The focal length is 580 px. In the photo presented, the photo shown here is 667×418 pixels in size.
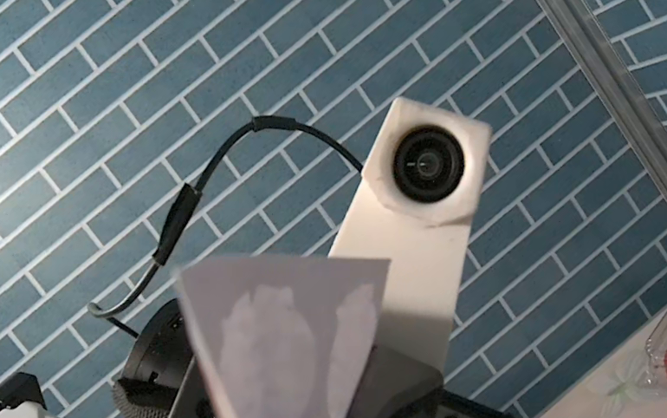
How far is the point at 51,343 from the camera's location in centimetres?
71.8

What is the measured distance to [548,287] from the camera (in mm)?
799

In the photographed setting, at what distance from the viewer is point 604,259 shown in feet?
2.641

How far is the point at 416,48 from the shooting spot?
2.514ft

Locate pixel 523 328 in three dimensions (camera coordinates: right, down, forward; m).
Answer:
(0.254, 0.151, 0.796)

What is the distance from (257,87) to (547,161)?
39.0 centimetres

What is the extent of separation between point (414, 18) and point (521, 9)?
0.465ft

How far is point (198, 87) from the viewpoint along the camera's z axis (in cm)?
73.1

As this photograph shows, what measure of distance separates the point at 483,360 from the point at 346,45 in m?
0.427

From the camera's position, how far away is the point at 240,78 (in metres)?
0.738

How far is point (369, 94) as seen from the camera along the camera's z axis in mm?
760

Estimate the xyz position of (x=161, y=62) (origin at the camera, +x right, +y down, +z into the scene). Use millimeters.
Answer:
(-215, -168, 724)

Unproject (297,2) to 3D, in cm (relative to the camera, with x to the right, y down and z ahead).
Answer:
(-4.7, -24.1, 74.5)

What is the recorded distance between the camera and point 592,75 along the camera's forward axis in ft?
2.589

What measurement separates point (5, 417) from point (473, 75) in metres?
0.637

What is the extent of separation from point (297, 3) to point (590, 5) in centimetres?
36.7

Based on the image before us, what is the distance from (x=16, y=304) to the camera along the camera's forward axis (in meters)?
0.709

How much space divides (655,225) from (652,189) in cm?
4.5
